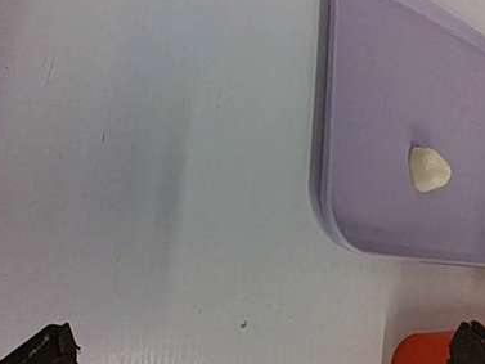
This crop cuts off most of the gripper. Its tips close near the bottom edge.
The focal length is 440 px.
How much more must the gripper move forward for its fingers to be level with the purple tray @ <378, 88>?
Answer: 9.1 inches
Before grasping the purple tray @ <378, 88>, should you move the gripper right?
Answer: Yes
